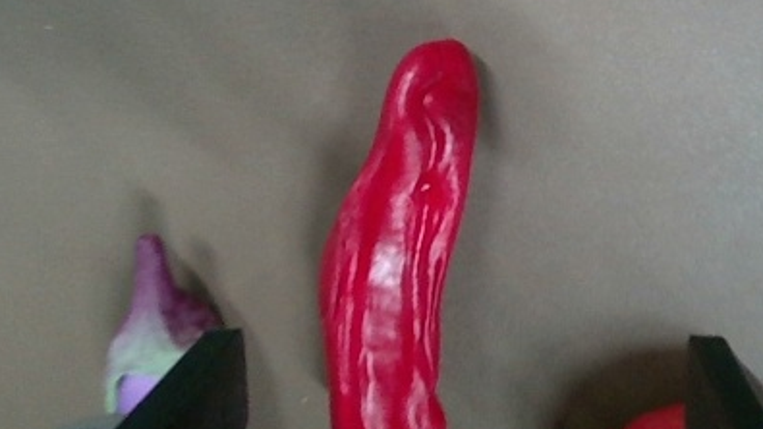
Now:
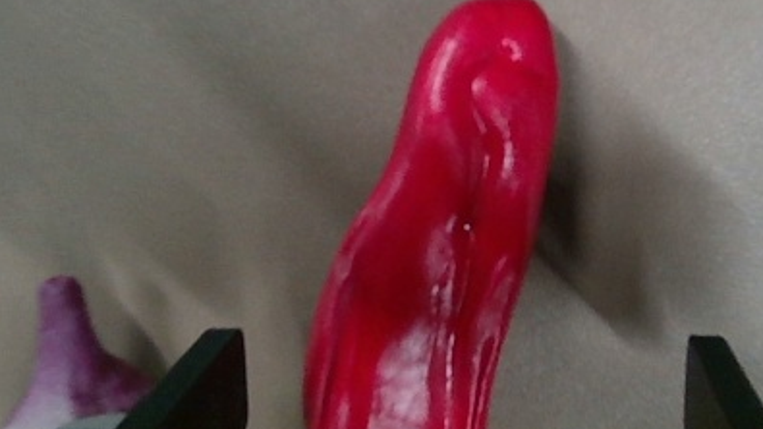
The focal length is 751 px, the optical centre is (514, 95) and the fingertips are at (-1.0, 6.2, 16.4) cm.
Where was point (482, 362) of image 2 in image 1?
[436, 273]
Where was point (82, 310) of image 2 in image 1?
[163, 256]
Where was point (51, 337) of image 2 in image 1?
[144, 274]
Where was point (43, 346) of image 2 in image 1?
[139, 280]
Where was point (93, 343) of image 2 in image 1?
[171, 279]
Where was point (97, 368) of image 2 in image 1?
[176, 294]
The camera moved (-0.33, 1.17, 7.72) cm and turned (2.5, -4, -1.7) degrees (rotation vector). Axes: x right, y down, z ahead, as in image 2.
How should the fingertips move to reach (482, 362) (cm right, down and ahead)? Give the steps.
Same point in image 1: (436, 273)
Lens distortion: small
With the camera's turn undone = (436, 273) rotated by (-2.5, 4, 1.7) degrees = (482, 305)
Shift in y = 305 − 362 = -57 px
Pixels from centre = 305 − 95 = 210 px
Depth = (focal length × move down − pixels from centre × move ahead) ÷ shift = (751 × 1.17 − 210 × 7.72) ÷ (-57) = (878.67 − 1621.2) ÷ (-57) = -742.53 ÷ (-57) = 13.0 cm
Right of the camera = (x − centre x) × depth ÷ focal length = (482 − 514) × 13.0 ÷ 751 = -0.6 cm
Down from the camera = (y − centre y) × depth ÷ focal length = (362 − 95) × 13.0 ÷ 751 = 4.6 cm
Offset = (right, down, depth) − fingertips = (-0.6, 4.6, 13.0) − (-1.0, 6.2, 16.4) = (0.4, -1.6, -3.4) cm
Between the fingers? no
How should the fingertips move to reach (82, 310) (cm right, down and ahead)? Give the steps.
Same point in image 1: (163, 256)
Lens distortion: small
With the camera's turn undone = (163, 256) rotated by (-2.5, 4, 1.7) degrees = (217, 276)
Shift in x = 217 − 82 = 135 px
Pixels from centre = 217 − 514 = -297 px
Depth = (focal length × move right − pixels from centre × move ahead) ÷ shift = (751 × (-0.33) − (-297) × 7.72) ÷ 135 = (-247.83 − (-2292.84)) ÷ 135 = 2045.01 ÷ 135 = 15.1 cm
Right of the camera = (x − centre x) × depth ÷ focal length = (82 − 514) × 15.1 ÷ 751 = -8.7 cm
Down from the camera = (y − centre y) × depth ÷ focal length = (310 − 95) × 15.1 ÷ 751 = 4.3 cm
Offset = (right, down, depth) − fingertips = (-8.7, 4.3, 15.1) − (-1.0, 6.2, 16.4) = (-7.7, -1.9, -1.3) cm
Between the fingers? no
